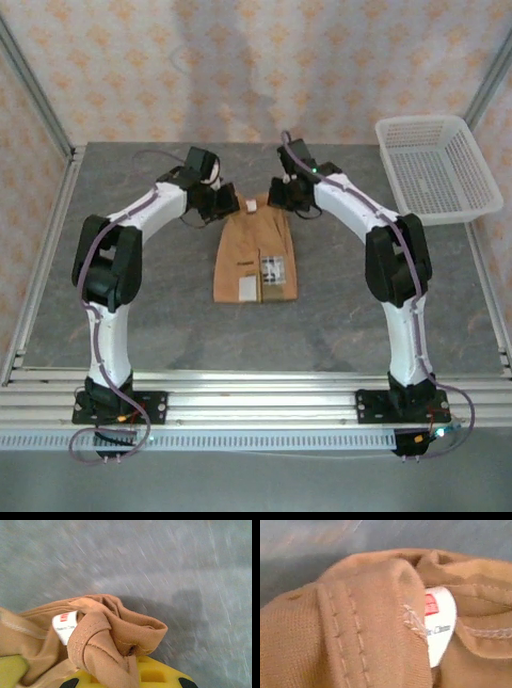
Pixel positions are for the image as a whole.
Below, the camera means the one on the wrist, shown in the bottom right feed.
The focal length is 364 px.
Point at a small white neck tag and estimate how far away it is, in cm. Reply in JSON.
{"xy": [438, 624], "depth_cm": 12.2}
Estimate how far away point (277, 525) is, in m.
0.147
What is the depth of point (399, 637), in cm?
7.8
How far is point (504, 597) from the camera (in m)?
0.132
